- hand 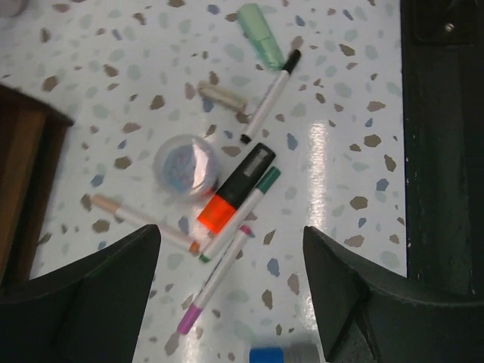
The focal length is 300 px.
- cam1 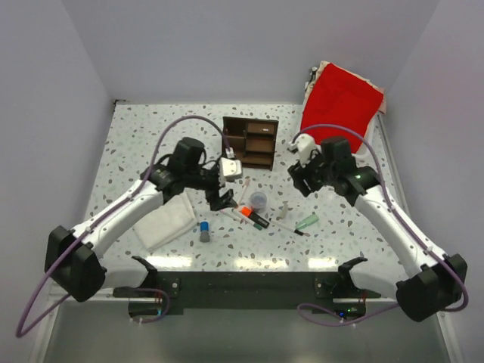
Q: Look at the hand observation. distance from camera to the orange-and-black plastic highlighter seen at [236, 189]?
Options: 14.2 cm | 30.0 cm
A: 30.0 cm
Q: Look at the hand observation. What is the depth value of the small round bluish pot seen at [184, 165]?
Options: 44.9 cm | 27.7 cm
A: 27.7 cm
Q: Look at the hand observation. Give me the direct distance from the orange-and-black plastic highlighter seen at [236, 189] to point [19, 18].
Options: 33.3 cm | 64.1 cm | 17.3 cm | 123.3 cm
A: 33.3 cm
